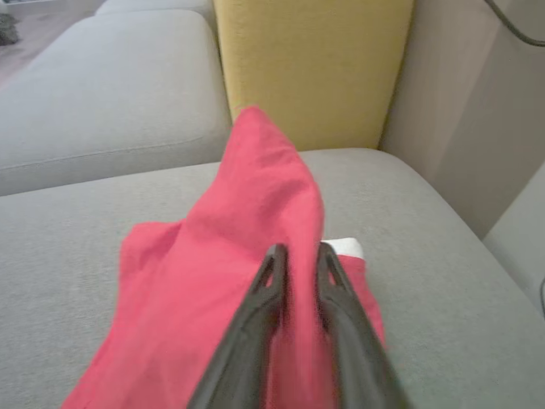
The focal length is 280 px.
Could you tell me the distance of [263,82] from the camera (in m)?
0.468

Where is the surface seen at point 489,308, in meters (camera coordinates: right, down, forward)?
(0.211, 0.101, 0.244)

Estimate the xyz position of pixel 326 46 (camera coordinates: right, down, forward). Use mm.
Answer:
(81, -236, 431)

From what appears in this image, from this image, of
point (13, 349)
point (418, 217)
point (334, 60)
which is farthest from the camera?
point (334, 60)

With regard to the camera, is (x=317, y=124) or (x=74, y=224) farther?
(x=317, y=124)

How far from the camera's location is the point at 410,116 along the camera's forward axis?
489 mm

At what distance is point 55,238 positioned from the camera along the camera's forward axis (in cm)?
34.9

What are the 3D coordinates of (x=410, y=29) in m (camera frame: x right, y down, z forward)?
(0.215, -0.274, 0.437)

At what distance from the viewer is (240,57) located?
17.69 inches

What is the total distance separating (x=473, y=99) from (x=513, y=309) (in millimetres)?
275

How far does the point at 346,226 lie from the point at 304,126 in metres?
0.252

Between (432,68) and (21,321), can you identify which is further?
(432,68)

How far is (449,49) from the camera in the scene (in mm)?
375

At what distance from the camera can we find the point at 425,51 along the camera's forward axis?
0.418 m

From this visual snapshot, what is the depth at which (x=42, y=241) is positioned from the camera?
1.136 ft

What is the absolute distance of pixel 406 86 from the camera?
0.478 m

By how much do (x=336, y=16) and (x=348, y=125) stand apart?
6.89 inches

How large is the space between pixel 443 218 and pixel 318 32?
317 millimetres

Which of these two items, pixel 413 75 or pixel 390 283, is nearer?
pixel 390 283

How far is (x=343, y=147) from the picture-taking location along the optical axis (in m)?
0.551

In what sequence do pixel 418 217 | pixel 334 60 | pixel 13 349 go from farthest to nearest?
pixel 334 60 → pixel 418 217 → pixel 13 349

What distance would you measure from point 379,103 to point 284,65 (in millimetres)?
182

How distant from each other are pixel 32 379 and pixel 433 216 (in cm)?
43.9
